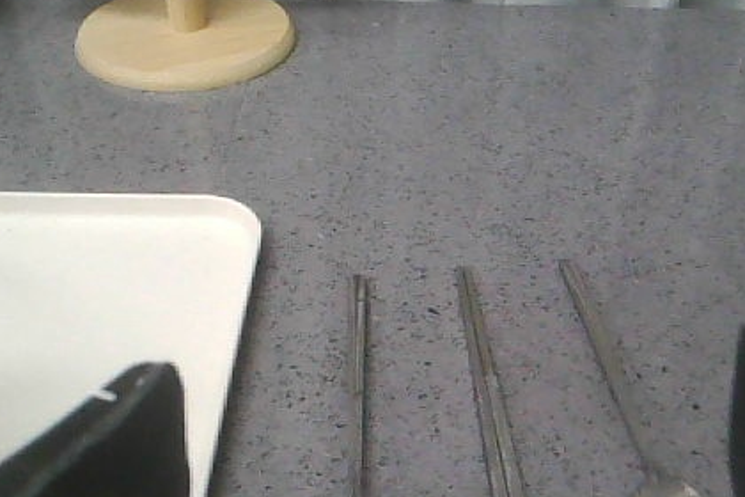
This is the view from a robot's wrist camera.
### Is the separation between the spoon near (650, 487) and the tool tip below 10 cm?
Nope

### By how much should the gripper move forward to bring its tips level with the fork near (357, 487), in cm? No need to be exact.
About 17 cm

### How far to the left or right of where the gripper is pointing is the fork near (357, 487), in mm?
Left by 39 mm

